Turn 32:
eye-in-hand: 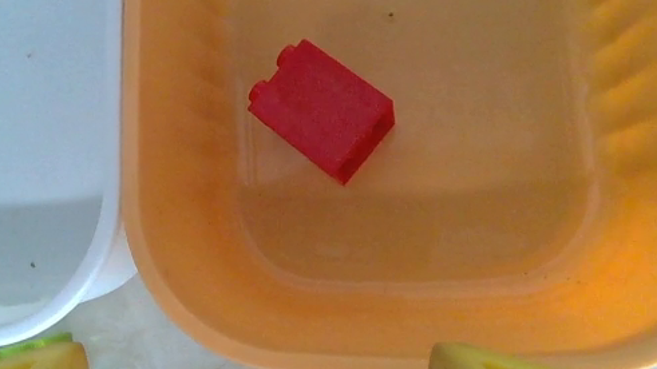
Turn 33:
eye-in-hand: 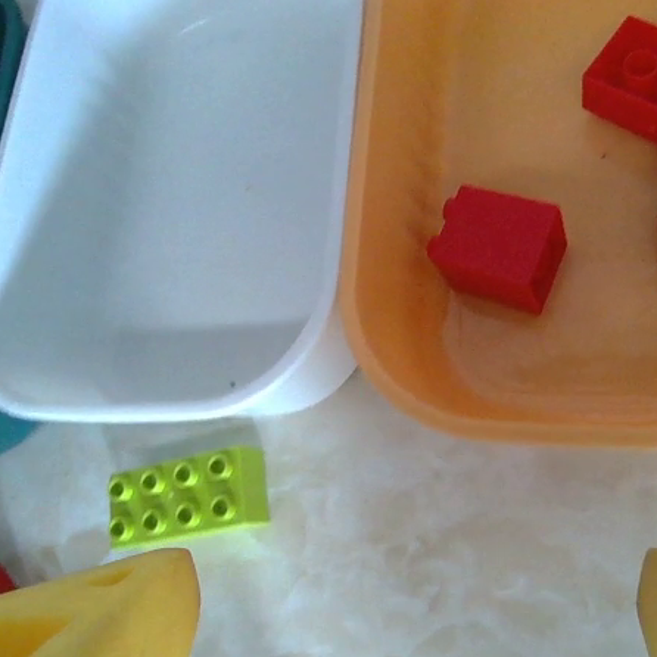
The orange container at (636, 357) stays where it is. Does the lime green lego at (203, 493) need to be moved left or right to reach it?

right

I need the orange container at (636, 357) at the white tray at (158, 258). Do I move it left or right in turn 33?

left

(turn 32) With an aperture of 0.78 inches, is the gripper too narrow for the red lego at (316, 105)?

yes

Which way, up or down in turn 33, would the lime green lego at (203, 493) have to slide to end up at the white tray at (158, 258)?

up

